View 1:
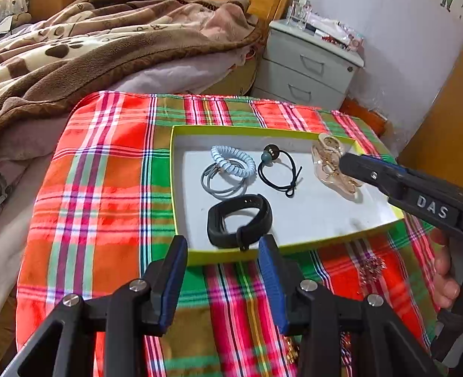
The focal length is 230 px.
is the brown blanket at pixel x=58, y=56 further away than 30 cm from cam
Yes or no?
yes

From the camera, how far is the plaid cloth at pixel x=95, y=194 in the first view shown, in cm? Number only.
19.9

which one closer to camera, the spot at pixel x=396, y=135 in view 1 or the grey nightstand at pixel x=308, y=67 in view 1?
grey nightstand at pixel x=308, y=67 in view 1

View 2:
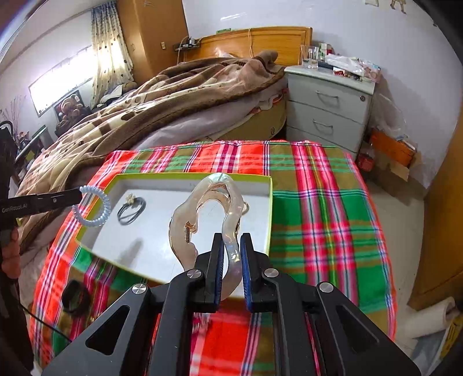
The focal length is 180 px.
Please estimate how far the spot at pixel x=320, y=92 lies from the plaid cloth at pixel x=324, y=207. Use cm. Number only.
62.7

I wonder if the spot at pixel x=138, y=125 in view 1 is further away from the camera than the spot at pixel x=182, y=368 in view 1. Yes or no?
yes

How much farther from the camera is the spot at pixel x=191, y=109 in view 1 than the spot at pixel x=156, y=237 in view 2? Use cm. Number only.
10.2

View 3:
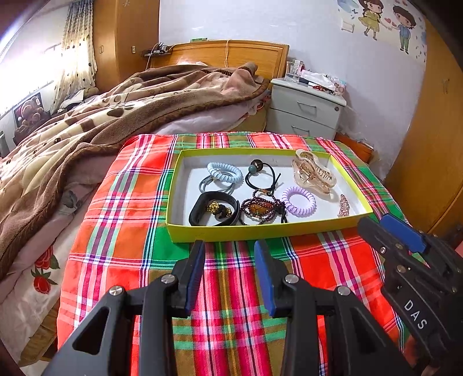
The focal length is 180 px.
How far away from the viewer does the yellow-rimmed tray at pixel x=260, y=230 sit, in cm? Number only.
18.4

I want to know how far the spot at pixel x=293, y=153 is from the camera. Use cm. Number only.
29.2

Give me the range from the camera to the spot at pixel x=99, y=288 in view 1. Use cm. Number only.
14.8

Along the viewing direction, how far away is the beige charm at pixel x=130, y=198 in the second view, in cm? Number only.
25.6

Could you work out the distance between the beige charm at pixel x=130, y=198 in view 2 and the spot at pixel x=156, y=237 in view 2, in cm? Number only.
8.7

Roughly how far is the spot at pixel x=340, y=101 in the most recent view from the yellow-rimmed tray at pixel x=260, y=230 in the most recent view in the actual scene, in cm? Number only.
85.0

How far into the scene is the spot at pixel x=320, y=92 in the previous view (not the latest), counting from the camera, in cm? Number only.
58.2

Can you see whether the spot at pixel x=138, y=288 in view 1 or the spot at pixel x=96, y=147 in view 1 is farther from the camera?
spot at pixel x=96, y=147 in view 1

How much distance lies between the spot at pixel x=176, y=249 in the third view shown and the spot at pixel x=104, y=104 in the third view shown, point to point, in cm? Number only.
102.1

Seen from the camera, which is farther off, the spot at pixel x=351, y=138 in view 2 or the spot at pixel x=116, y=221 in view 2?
spot at pixel x=351, y=138 in view 2

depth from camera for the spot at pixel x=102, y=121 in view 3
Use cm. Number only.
55.4

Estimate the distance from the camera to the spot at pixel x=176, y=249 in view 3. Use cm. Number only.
18.5

